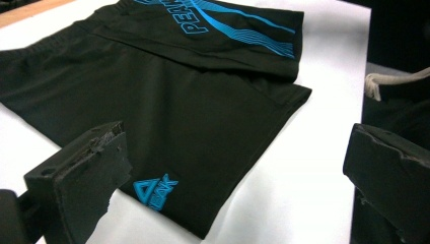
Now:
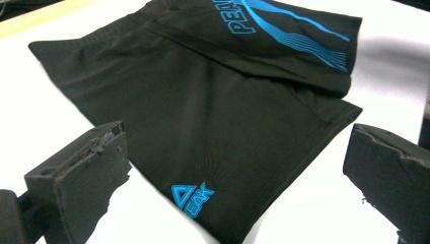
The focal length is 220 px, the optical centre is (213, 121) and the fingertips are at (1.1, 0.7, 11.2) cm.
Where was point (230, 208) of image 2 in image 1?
[195, 195]
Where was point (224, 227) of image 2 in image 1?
[191, 213]
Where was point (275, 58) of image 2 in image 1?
[228, 52]
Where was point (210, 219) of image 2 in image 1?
[175, 208]
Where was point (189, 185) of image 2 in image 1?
[151, 179]
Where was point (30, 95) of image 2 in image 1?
out of view
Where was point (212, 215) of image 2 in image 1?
[177, 203]
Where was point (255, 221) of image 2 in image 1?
[221, 204]
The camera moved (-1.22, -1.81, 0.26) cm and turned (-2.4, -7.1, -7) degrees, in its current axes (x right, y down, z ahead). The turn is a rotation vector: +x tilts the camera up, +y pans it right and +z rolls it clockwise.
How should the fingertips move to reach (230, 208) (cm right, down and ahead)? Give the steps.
Match in image 1: (195, 195)
Lens distortion: small
Corrected for the turn = (195, 195) rotated by (2.4, 7.1, 7) degrees = (214, 184)
Parallax in y = 184 − 208 = -24 px
Pixels from centre = 184 − 121 = 63 px
Depth = (focal length × move down − pixels from centre × move ahead) / parallax = (220 × (-1.81) − 63 × 0.26) / (-24) = (-398.2 − 16.38) / (-24) = -414.58 / (-24) = 17.3 cm
Right of the camera = (x − centre x) × depth / focal length = (230 − 213) × 17.3 / 220 = 1.3 cm
Down from the camera = (y − centre y) × depth / focal length = (208 − 121) × 17.3 / 220 = 6.8 cm
From the fingertips = (right, down, depth) − fingertips = (1.3, 6.8, 17.3) − (1.1, 0.7, 11.2) = (0.2, 6.1, 6.1) cm
Between the fingers? no
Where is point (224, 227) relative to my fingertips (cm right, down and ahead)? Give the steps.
Match in image 1: (191, 213)
Lens distortion: small
Corrected for the turn = (191, 213) rotated by (2.4, 7.1, 7) degrees = (208, 200)
Parallax in y = 200 − 227 = -27 px
Pixels from centre = 200 − 121 = 79 px
Depth = (focal length × move down − pixels from centre × move ahead) / parallax = (220 × (-1.81) − 79 × 0.26) / (-27) = (-398.2 − 20.54) / (-27) = -418.74 / (-27) = 15.5 cm
Right of the camera = (x − centre x) × depth / focal length = (224 − 213) × 15.5 / 220 = 0.8 cm
Down from the camera = (y − centre y) × depth / focal length = (227 − 121) × 15.5 / 220 = 7.5 cm
From the fingertips = (right, down, depth) − fingertips = (0.8, 7.5, 15.5) − (1.1, 0.7, 11.2) = (-0.3, 6.8, 4.3) cm
Between the fingers? no
